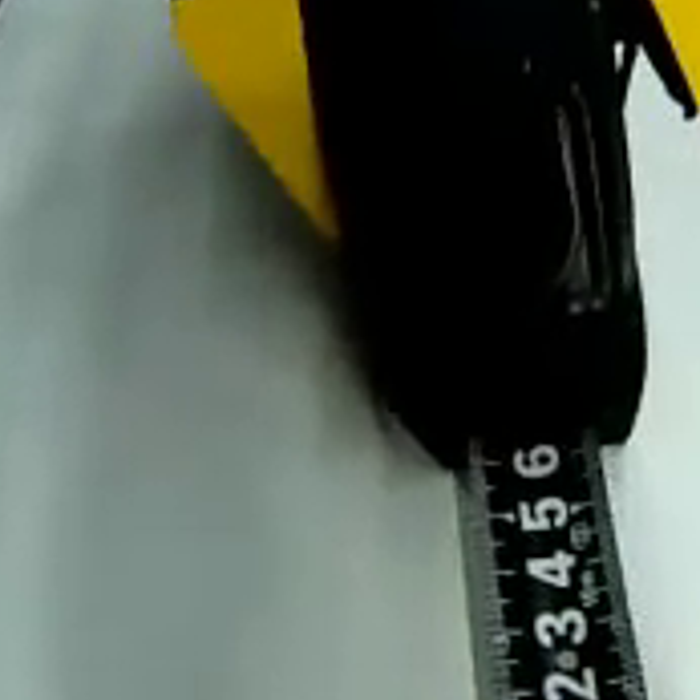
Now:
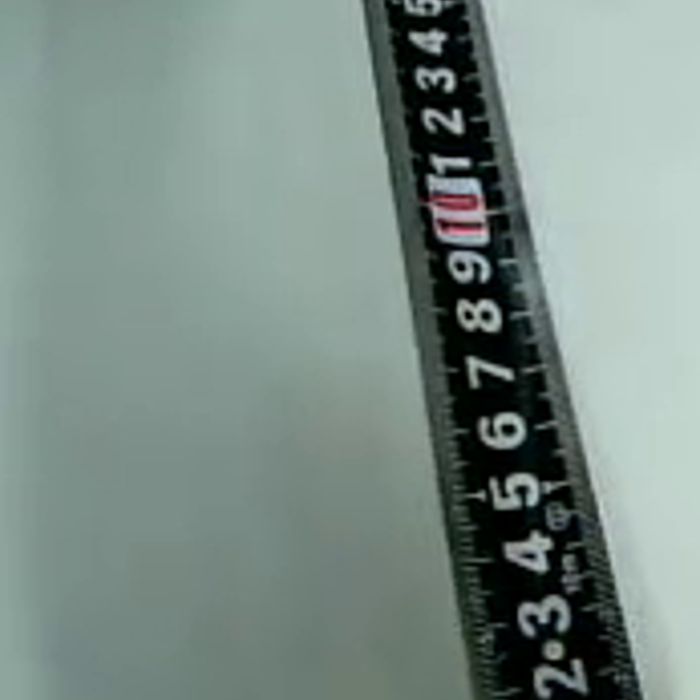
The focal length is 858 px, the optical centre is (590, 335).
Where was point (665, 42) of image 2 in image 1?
out of view
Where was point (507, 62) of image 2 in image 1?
out of view
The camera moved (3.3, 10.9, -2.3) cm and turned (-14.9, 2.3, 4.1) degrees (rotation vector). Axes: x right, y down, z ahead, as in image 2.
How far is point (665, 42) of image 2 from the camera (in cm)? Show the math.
Match in image 1: out of view, so can't triangulate
Estimated depth ≈ 16.0 cm
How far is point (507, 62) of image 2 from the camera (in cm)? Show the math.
Match in image 1: out of view, so can't triangulate
Estimated depth ≈ 15.9 cm
